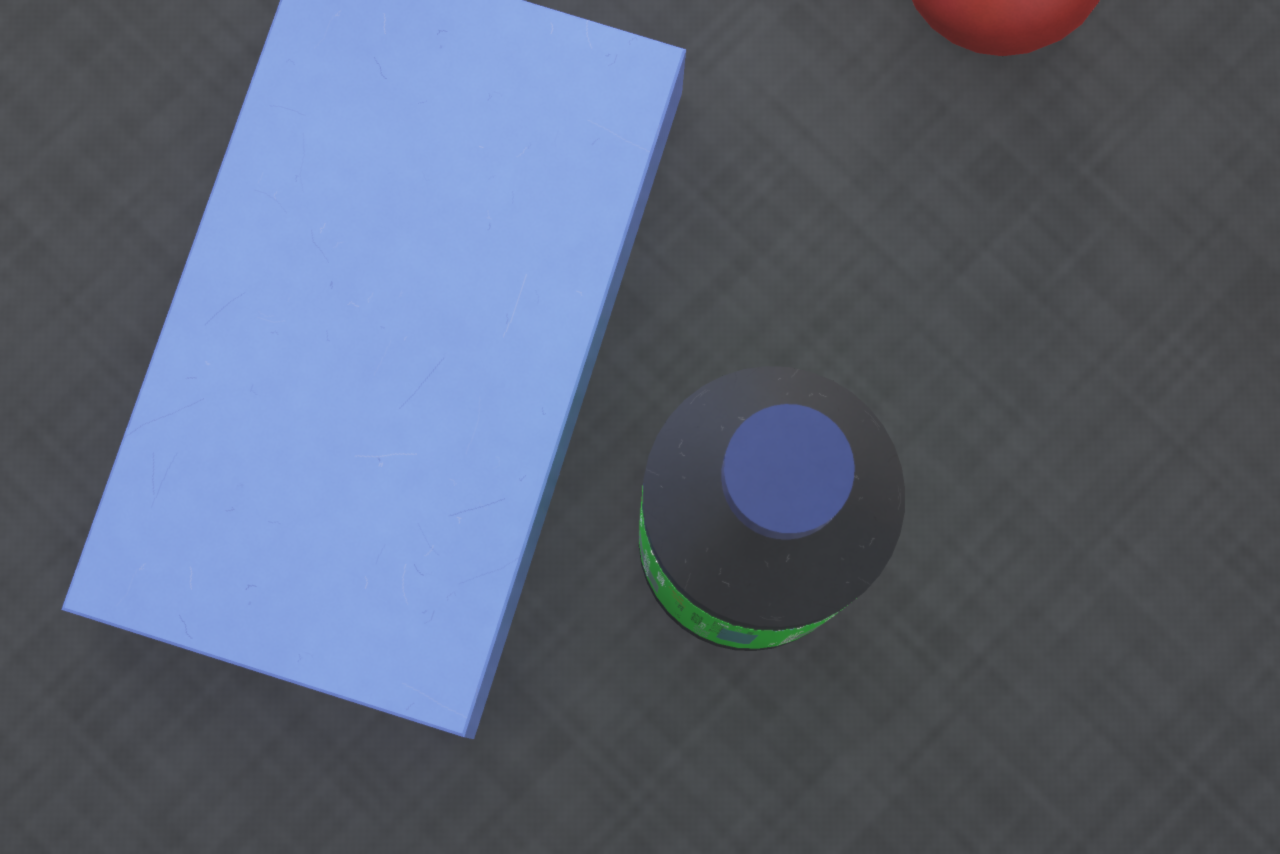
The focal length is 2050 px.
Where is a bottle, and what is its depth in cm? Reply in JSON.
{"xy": [767, 507], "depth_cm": 47.0}
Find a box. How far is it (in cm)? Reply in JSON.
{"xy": [382, 347], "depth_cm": 58.9}
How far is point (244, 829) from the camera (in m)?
0.606
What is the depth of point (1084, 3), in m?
0.607
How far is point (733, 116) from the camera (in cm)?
64.4
